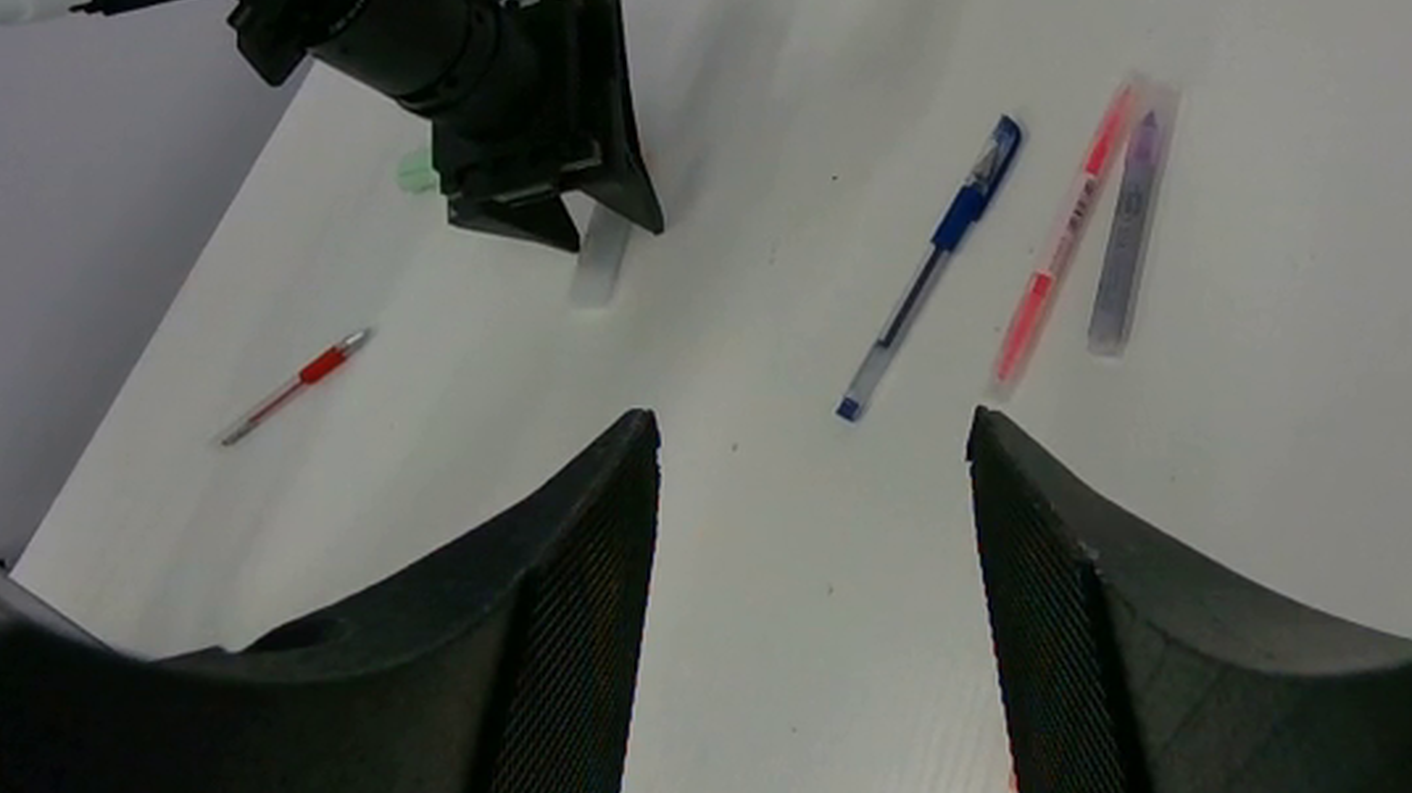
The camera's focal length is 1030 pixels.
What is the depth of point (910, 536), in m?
0.393
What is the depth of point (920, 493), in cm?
39.9
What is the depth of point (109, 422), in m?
0.722
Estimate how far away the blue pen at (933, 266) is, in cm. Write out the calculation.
Actual size ≈ 14.7 cm
Edge pixels: (846, 417), (1015, 125)
Apparent size = √((1015 - 846)² + (417 - 125)²) = 337 px
Distance = focal length · actual size / apparent size = 1030 · 14.7 / 337 = 44.9 cm
